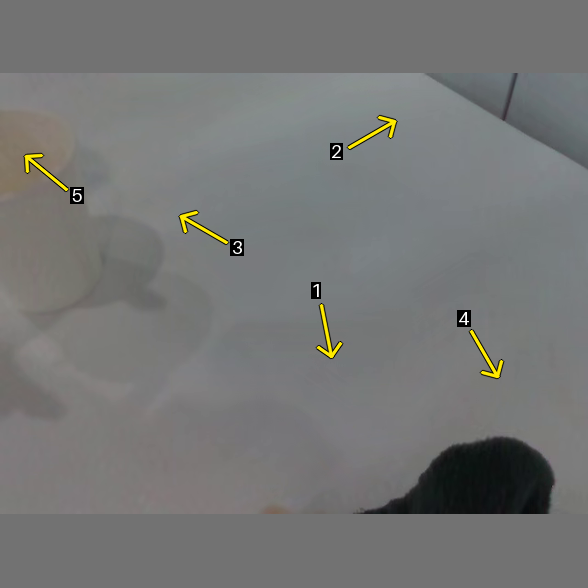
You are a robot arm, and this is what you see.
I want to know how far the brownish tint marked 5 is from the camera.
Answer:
about 28.5 cm
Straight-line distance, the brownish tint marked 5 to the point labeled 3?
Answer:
about 9.8 cm
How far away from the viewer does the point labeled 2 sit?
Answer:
about 42.7 cm
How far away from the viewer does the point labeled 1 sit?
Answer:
about 28.6 cm
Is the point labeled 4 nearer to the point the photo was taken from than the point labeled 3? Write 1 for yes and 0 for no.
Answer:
1
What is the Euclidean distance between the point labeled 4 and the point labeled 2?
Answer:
about 23.0 cm
